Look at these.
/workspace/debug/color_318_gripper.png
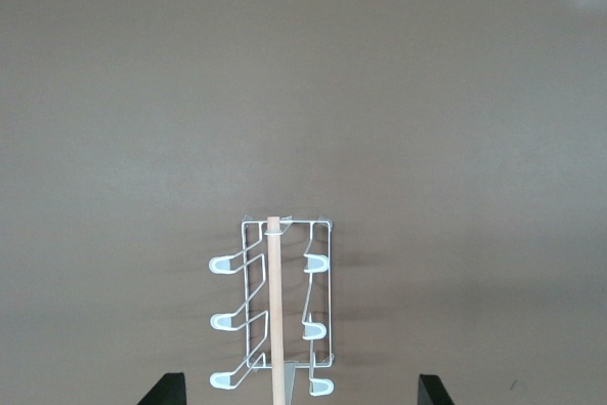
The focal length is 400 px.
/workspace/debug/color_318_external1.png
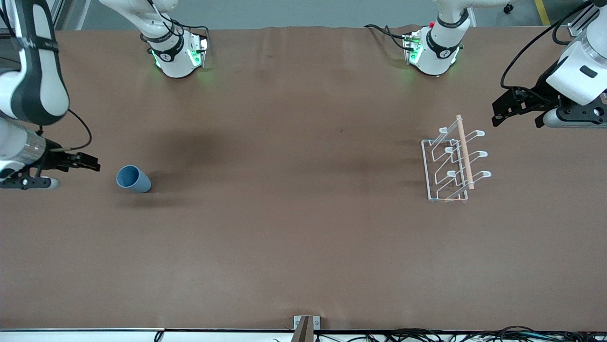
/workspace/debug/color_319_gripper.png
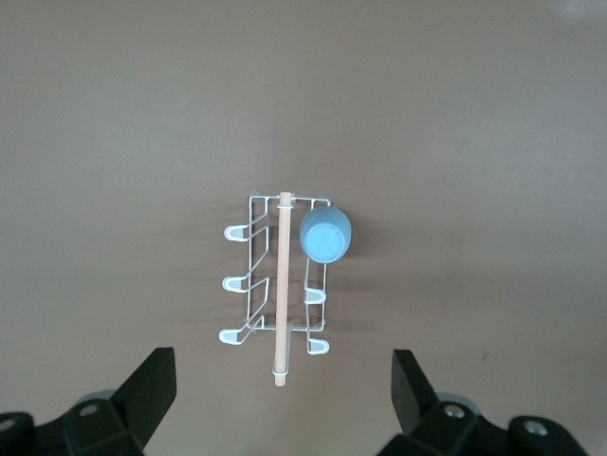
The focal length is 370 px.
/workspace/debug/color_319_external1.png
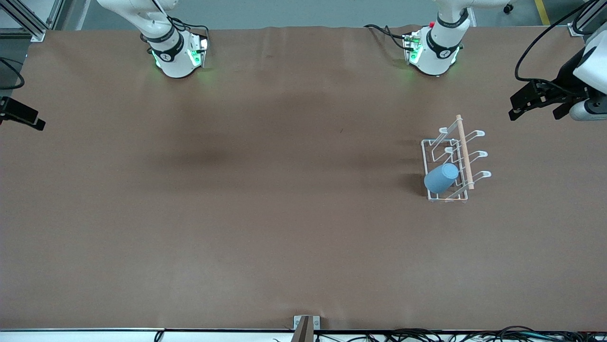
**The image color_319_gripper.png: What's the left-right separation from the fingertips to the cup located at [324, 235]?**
33 millimetres to the right

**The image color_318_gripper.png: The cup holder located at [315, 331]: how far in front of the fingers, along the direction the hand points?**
290 millimetres

